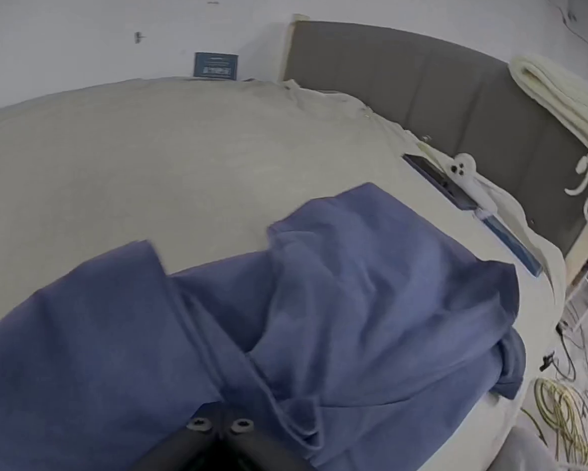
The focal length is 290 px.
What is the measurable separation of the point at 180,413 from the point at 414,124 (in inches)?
29.85

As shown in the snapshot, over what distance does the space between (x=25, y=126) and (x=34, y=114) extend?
114mm

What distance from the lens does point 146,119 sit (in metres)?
0.399

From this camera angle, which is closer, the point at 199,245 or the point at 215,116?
the point at 199,245

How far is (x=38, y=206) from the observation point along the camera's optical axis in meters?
0.179

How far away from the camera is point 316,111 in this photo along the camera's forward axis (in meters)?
0.654

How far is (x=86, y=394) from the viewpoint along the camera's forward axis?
3.02 inches

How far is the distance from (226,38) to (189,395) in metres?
1.232

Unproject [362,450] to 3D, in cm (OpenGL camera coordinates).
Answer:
(4.0, -10.1, -11.1)

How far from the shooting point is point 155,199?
0.226 metres

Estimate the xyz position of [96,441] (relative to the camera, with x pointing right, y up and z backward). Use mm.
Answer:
(-72, -78, -69)

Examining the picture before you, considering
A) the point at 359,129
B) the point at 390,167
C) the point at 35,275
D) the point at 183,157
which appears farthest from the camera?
the point at 359,129

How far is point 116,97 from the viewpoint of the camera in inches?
20.95

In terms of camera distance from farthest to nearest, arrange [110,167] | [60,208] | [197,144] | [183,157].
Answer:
[197,144]
[183,157]
[110,167]
[60,208]

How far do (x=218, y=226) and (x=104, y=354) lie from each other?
0.476 feet

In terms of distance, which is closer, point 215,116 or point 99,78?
point 215,116

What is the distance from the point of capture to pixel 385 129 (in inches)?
25.56

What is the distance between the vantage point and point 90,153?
0.272 metres

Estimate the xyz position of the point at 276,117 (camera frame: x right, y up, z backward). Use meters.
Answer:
(-0.024, 0.226, -0.524)

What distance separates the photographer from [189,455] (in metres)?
0.059

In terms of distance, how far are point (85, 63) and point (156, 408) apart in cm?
113.2

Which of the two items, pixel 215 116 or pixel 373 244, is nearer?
pixel 373 244

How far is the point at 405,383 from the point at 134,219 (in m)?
0.220
